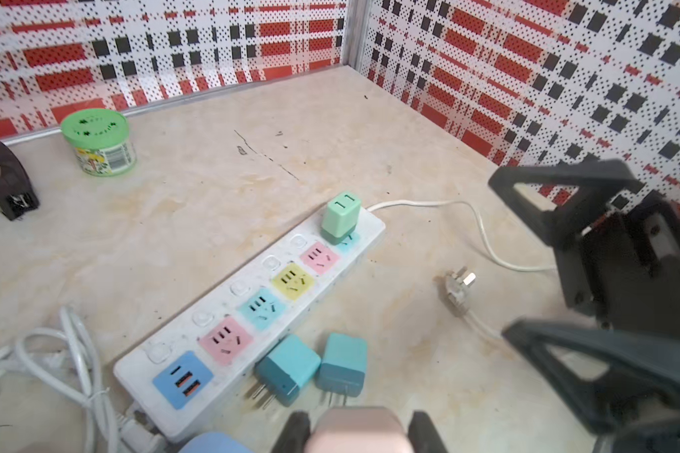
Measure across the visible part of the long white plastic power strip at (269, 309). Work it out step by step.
Real span ≈ 29.5 cm
Edge pixels: (142, 408), (382, 222)
Span in the image = √((382 − 142)² + (408 − 222)²) = 304 px
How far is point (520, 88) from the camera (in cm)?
61.8
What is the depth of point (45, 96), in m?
0.482
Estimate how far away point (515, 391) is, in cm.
35.4
